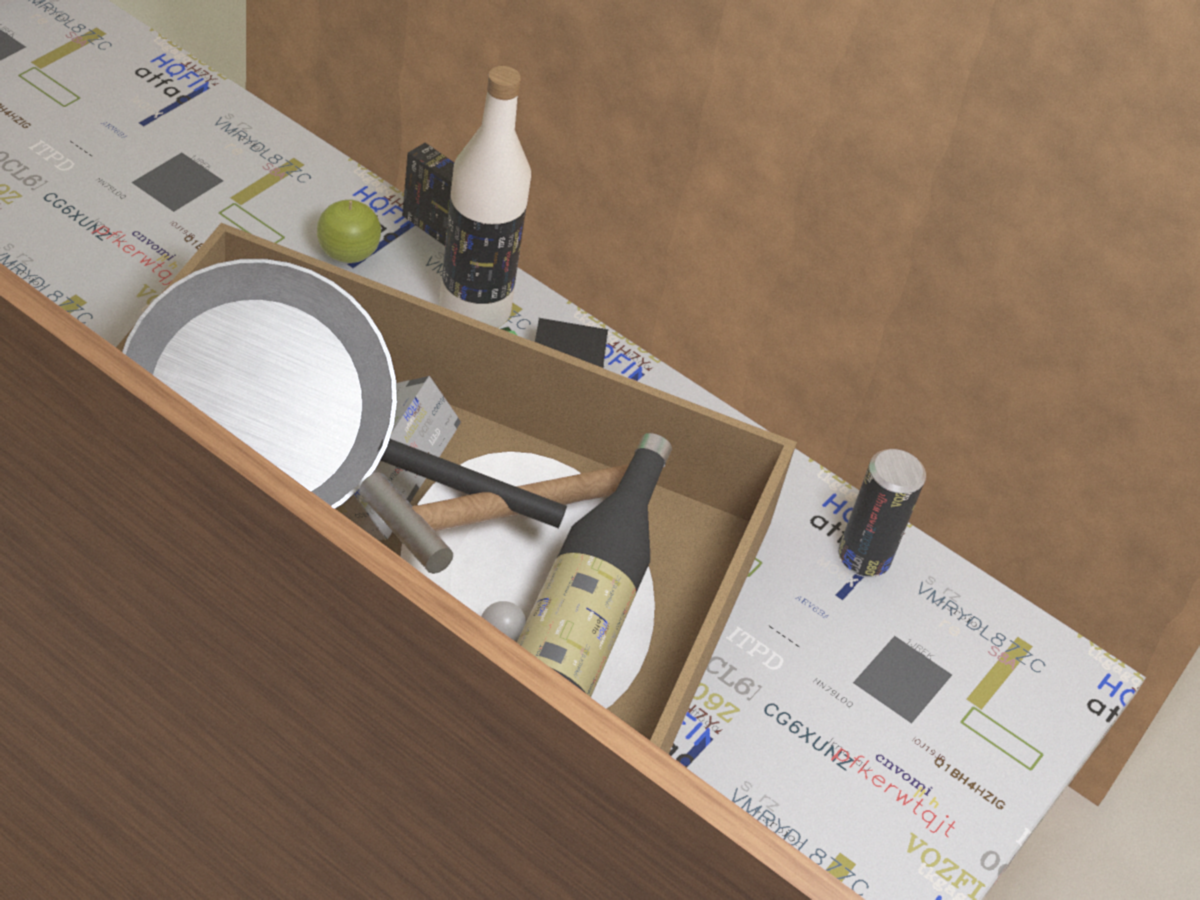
Question: How much distance separates the camera from the can at (881,512)? Answer in feet. Roughly is fine. Leave out the unit.
Answer: 6

Question: Guess how far the bottle at (487,210) is from the lens. Answer in feet. Roughly is fine. Leave out the unit.
Answer: 6

Question: Give me the depth of the hammer at (469,509). Answer in feet. Roughly is fine. Leave out the unit.
Answer: 5

Question: Pick the nearer of the pan at (295,378) and the surface at (434,274).
Answer: pan at (295,378)

